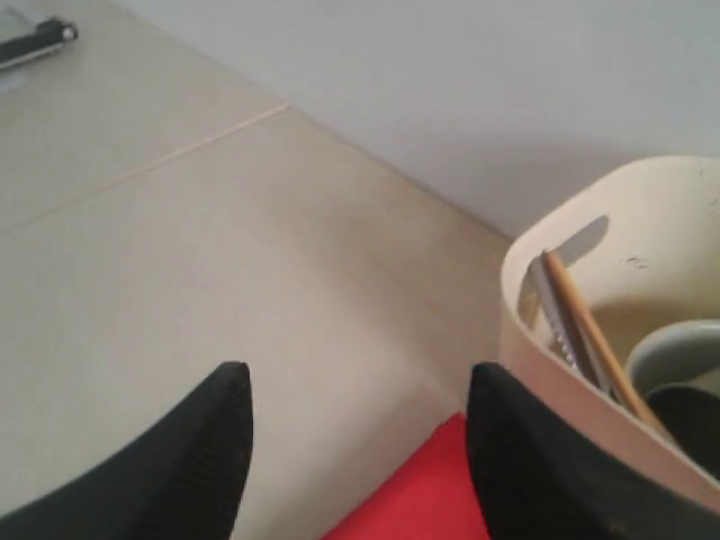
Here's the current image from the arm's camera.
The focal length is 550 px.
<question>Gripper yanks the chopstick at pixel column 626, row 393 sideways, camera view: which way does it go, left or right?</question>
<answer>left</answer>
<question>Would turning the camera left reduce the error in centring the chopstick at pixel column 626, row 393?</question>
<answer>no</answer>
